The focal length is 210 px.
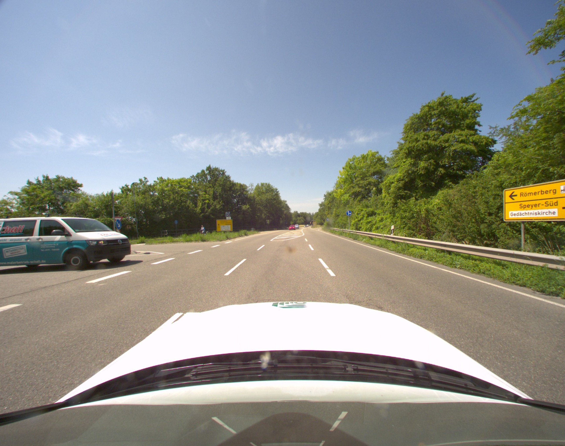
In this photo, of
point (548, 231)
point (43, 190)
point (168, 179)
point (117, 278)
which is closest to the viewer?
point (117, 278)

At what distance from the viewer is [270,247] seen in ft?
43.7

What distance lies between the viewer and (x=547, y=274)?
441 centimetres

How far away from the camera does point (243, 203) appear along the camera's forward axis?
57349 mm

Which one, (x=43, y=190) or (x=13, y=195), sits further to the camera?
(x=43, y=190)

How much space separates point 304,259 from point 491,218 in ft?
25.0

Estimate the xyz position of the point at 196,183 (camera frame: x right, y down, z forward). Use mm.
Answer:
(-19665, -8206, 46148)

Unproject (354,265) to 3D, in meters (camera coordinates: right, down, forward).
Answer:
(2.37, 1.50, 7.38)

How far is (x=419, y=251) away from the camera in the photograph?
29.5 feet

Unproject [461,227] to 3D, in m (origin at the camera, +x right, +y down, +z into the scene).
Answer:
(7.71, 0.27, 9.31)

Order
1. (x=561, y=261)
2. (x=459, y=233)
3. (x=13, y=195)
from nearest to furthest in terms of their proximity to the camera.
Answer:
1. (x=561, y=261)
2. (x=459, y=233)
3. (x=13, y=195)

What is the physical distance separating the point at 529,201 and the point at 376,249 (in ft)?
20.5

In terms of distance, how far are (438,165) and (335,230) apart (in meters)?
16.8

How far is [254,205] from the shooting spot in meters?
64.9

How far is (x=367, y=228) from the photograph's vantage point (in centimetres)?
2158

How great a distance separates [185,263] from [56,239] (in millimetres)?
4292

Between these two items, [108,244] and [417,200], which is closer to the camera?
[108,244]

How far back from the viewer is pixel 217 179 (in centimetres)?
4785

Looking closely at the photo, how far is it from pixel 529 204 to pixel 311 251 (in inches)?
304

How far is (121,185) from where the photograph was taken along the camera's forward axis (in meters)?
36.5

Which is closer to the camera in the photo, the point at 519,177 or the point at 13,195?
the point at 519,177

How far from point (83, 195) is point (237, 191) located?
89.8 ft

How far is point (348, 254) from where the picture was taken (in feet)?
32.9
